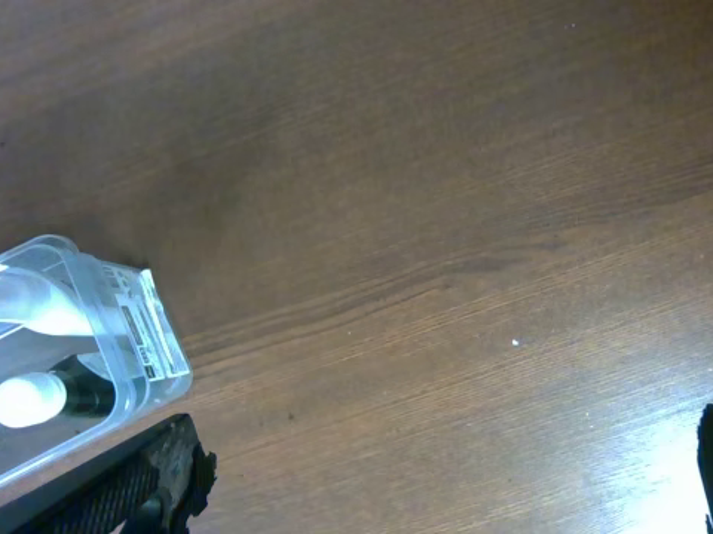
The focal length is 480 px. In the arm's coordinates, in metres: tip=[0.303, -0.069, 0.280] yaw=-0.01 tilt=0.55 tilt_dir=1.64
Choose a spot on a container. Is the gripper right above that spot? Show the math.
Container: at (128, 341)
Going straight down, the gripper lands at: (447, 354)
Offset right in the picture ≈ -0.218 m
Offset up in the picture ≈ 0.010 m
Picture right, in the arm's axes = (cos(yaw), sin(yaw)) = (cos(-0.01), sin(-0.01)) = (1.000, -0.010)
Picture up, in the arm's axes = (-sin(yaw), cos(yaw)) = (0.010, 1.000)
Move = offset right * picture right + offset up * picture up = -0.218 * (1.000, -0.010) + 0.010 * (0.010, 1.000) = (-0.218, 0.012) m
Goal = tip + move = (0.303, -0.069) + (-0.218, 0.012) = (0.085, -0.057) m
Length of the move = sqrt((-0.218)^2 + 0.012^2) = 0.218 m
Lined up (within 0.02 m)? 0.218 >= 0.02, so no
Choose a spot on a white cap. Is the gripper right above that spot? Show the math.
White cap: at (28, 398)
Going straight down, the gripper lands at: (447, 354)
Offset right in the picture ≈ -0.245 m
Offset up in the picture ≈ -0.022 m
Picture right, in the arm's axes = (cos(yaw), sin(yaw)) = (cos(-0.01), sin(-0.01)) = (1.000, -0.010)
Picture up, in the arm's axes = (-sin(yaw), cos(yaw)) = (0.010, 1.000)
Move = offset right * picture right + offset up * picture up = -0.245 * (1.000, -0.010) + (-0.022) * (0.010, 1.000) = (-0.245, -0.020) m
Goal = tip + move = (0.303, -0.069) + (-0.245, -0.020) = (0.058, -0.089) m
Length of the move = sqrt((-0.245)^2 + (-0.020)^2) = 0.246 m
Lined up (within 0.02 m)? 0.246 >= 0.02, so no
